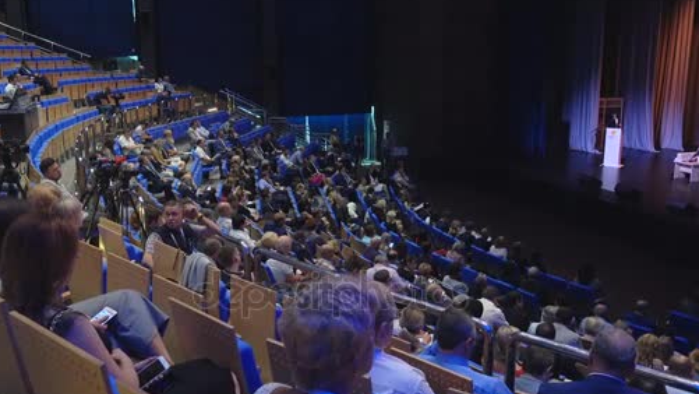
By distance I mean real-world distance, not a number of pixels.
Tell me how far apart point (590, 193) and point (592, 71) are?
5.33 metres

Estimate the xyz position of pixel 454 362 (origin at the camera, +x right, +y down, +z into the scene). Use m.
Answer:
(0.40, 0.63, 2.66)

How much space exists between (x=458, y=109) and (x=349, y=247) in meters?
9.65

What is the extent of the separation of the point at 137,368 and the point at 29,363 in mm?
331

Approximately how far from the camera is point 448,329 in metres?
2.63

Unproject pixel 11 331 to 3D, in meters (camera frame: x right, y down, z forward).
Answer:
(-0.83, 0.33, 1.70)

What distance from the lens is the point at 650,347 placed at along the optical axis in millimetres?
4328

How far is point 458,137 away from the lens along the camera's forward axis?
1619 cm

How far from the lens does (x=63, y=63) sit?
1544 centimetres

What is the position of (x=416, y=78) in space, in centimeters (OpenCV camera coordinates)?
(159, -280, 1667)

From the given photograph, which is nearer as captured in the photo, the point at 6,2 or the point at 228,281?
the point at 228,281

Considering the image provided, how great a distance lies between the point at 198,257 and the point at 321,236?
304cm

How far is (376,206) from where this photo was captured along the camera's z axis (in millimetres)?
10115

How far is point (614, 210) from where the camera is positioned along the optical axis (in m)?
10.7

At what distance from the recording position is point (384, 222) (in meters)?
9.59

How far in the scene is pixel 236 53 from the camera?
18.9 m

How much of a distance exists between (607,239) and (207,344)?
9672mm

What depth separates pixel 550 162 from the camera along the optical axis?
1473 centimetres

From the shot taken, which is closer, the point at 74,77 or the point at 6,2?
the point at 74,77

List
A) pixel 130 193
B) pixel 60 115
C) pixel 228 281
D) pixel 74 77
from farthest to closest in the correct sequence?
pixel 74 77, pixel 60 115, pixel 130 193, pixel 228 281

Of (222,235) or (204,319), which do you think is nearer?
(204,319)

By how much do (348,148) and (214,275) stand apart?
44.9ft

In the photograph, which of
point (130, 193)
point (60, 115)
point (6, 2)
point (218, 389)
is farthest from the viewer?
point (6, 2)
